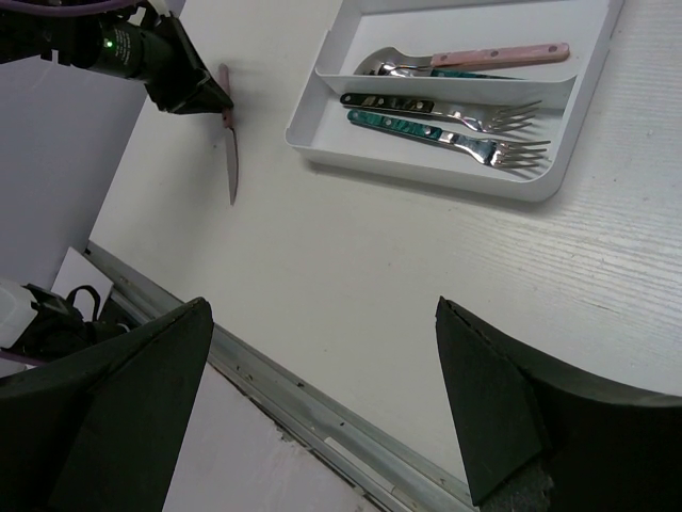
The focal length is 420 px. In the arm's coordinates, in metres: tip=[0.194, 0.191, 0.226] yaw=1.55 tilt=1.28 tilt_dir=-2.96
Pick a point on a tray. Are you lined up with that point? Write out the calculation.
Tray: pixel (422, 27)
Going straight down, the gripper lands at: (487, 359)
Error right in the image ~ -0.025 m
Error up in the image ~ 0.332 m
Image right, in the arm's axes = (cos(yaw), sin(yaw)) = (cos(1.55), sin(1.55)) = (0.021, 1.000)
Image up, in the arm's axes = (-sin(yaw), cos(yaw)) = (-1.000, 0.021)
Move = error right * image right + error up * image up = -0.025 * (0.021, 1.000) + 0.332 * (-1.000, 0.021) = (-0.333, -0.018) m
Goal = tip + move = (0.194, 0.191) + (-0.333, -0.018) = (-0.139, 0.173) m
Distance to move = sqrt((-0.333)**2 + (-0.018)**2) = 0.333 m
Lined up (within 0.02 m)? 0.333 >= 0.02, so no
